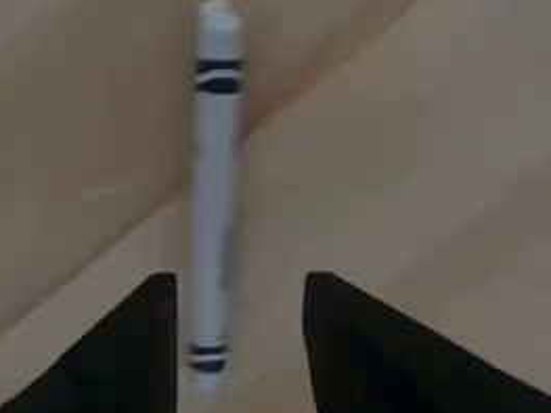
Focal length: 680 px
Query: How far away from the viewer does the pale grey crayon at (212,193) sit?
Result: 14.3 cm
Query: Estimate the camera's range to the spot at (317,349).
Result: 9.5 cm
Query: I want the one farther from the camera, the spot at (315,91) or the spot at (411,344).
Result: the spot at (315,91)
Query: Estimate the distance from the camera to the spot at (401,265).
Result: 15.7 cm
Query: Where along the depth axis is the spot at (250,74), counting from the camera?
Result: 13.6 cm
Query: From the camera, how far is the spot at (522,61)?
Result: 14.5 cm
Query: What depth would a depth sensor at the camera report for the spot at (413,256)?
Result: 15.7 cm
